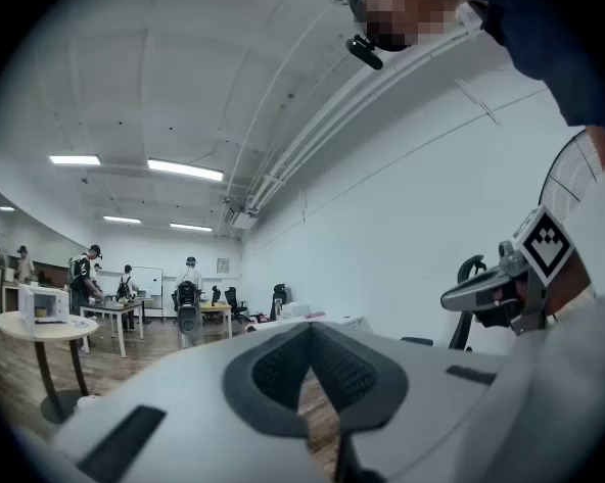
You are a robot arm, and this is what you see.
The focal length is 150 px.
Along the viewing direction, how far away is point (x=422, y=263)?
Looks like 0.982 m.
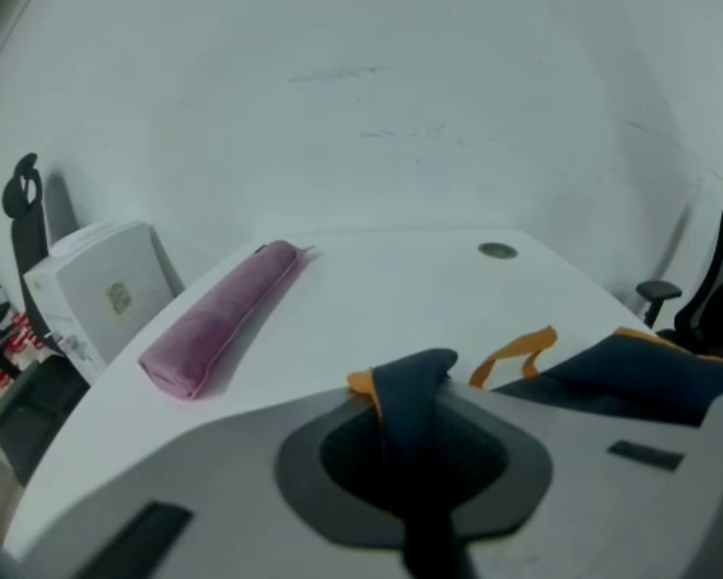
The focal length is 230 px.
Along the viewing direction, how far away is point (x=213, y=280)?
Looks like 0.336 m.
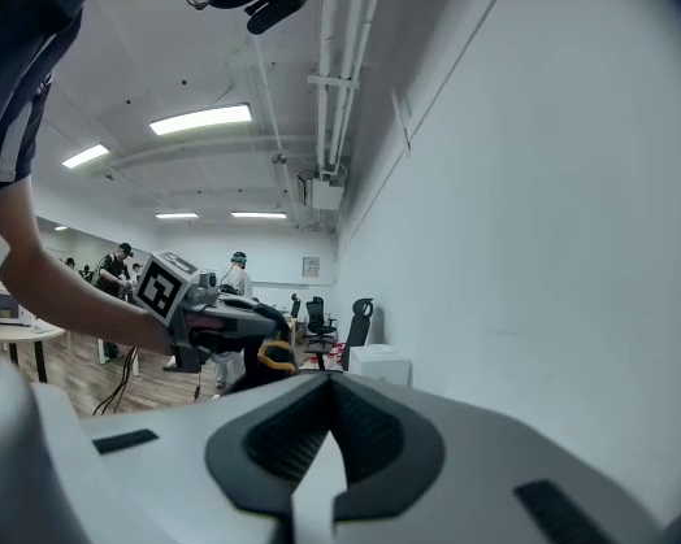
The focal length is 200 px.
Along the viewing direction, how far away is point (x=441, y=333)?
Looks like 0.771 m.
